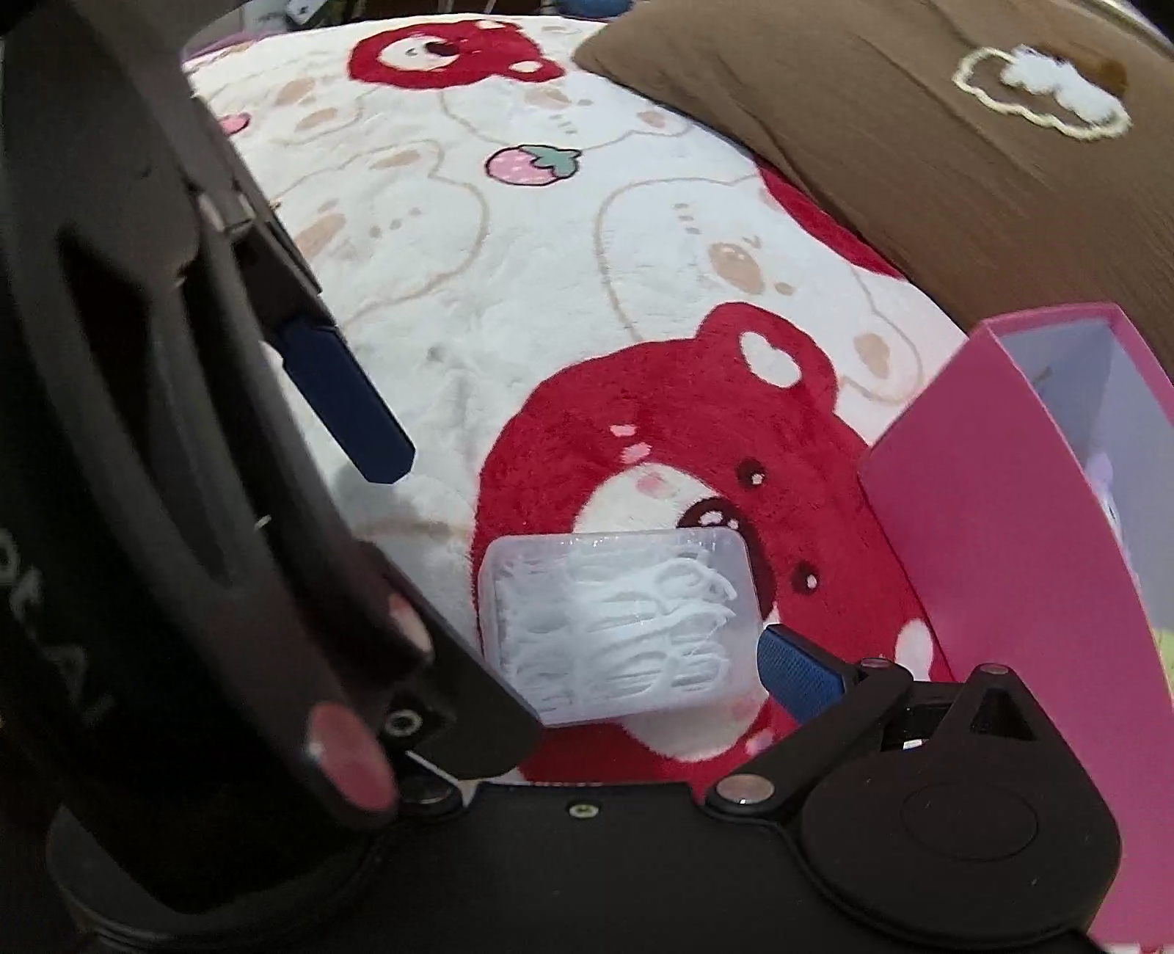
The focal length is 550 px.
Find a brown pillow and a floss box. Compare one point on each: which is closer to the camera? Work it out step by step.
Brown pillow: pixel (881, 147), depth ≈ 29.5 cm
Floss box: pixel (616, 615), depth ≈ 16.7 cm
Depths: 16.7 < 29.5
Closer to the camera: floss box
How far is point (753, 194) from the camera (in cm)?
35.2
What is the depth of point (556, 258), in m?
0.280
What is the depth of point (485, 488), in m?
0.205
